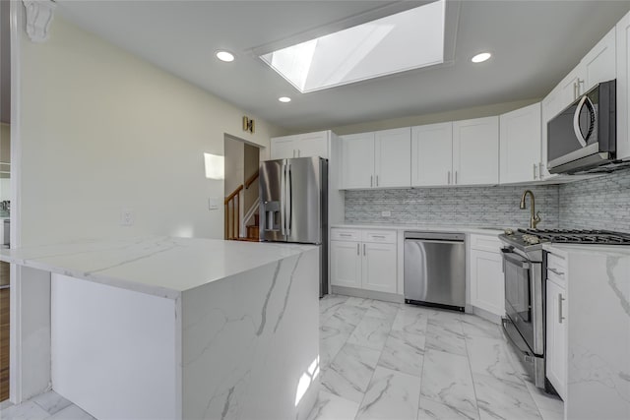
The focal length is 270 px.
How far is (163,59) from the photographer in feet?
7.57

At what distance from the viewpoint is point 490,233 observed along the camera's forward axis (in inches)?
108

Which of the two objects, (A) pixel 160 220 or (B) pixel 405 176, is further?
(B) pixel 405 176

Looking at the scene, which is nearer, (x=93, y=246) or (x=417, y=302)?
(x=93, y=246)

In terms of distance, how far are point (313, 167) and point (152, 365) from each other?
2.68 metres

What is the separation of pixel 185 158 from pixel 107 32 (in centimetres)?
107

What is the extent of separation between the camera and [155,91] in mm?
2393

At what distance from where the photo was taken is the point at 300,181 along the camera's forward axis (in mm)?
3484

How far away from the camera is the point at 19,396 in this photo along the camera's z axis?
156 cm

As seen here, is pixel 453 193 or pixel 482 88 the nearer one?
pixel 482 88

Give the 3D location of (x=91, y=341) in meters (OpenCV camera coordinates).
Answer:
(-1.13, 0.67, 1.39)

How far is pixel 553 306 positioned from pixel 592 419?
54 cm

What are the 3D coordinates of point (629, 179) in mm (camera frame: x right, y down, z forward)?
(2204, -214, 1921)

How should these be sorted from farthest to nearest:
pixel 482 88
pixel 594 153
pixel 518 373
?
pixel 482 88, pixel 518 373, pixel 594 153

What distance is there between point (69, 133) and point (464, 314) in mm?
3794

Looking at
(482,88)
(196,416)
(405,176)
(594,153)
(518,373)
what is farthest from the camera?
(405,176)

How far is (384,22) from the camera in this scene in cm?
237

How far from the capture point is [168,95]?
2.51 meters

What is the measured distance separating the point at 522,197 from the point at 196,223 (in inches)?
138

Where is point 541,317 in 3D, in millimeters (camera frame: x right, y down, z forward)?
(1441, 682, 1741)

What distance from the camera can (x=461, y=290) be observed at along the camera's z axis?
2.99m

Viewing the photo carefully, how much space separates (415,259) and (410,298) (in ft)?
1.55

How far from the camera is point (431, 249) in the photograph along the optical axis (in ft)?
10.2
